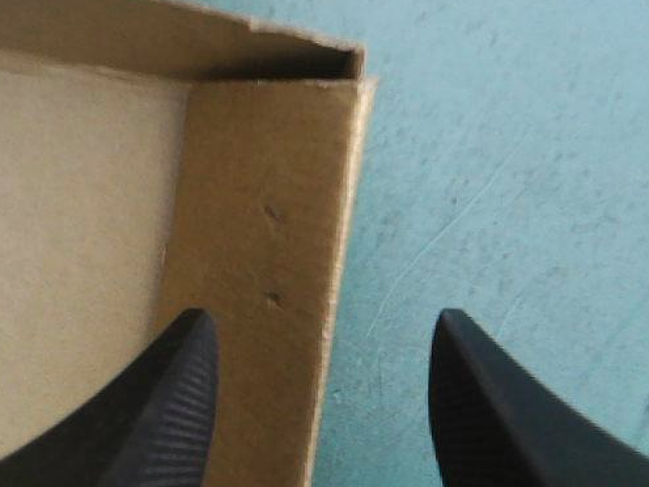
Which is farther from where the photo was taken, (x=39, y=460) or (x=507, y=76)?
(x=507, y=76)

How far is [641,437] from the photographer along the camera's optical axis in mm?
282

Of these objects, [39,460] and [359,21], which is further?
[359,21]

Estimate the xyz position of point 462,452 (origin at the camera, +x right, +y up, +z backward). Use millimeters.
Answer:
(21, -32, -104)

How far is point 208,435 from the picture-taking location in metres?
0.116

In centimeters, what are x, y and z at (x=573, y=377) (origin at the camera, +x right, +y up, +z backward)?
(10.3, -5.5, -27.7)

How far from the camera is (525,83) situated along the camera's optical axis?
0.266 m

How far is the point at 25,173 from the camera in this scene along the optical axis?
0.245 meters

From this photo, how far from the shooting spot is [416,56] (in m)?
0.261

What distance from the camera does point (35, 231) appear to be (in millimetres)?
248

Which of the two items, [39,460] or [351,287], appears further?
[351,287]

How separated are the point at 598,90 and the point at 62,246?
0.741 feet

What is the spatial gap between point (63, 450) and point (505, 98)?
0.760ft

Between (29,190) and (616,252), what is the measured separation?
0.237 meters

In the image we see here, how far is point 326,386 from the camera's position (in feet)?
0.880

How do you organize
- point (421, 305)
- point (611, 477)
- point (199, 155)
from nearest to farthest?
point (611, 477) < point (199, 155) < point (421, 305)

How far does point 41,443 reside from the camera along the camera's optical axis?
7.8 centimetres

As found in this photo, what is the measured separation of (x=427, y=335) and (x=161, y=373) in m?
0.188

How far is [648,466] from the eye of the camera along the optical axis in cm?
7.5

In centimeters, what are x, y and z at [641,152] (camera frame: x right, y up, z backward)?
(13.3, 3.8, -27.2)

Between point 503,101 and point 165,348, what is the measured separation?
20.5cm

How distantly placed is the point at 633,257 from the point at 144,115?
208mm

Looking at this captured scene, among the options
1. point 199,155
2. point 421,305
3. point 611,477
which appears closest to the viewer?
point 611,477
